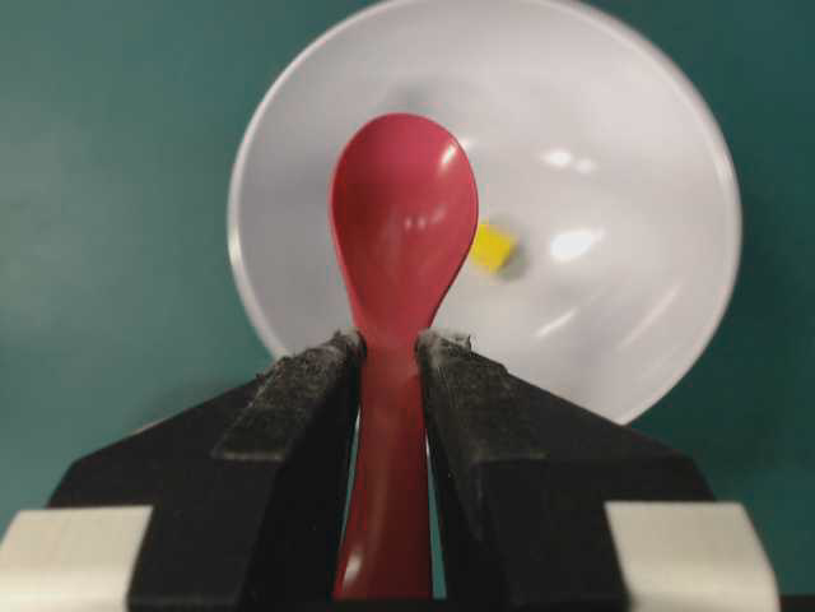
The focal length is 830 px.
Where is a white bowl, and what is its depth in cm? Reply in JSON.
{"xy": [595, 147], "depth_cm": 28.9}
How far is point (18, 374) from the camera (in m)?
0.31
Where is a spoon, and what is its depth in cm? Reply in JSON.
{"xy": [397, 286], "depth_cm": 16.6}
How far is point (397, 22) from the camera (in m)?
0.27
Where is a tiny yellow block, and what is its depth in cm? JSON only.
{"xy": [493, 247], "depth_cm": 29.4}
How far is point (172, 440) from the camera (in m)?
0.09
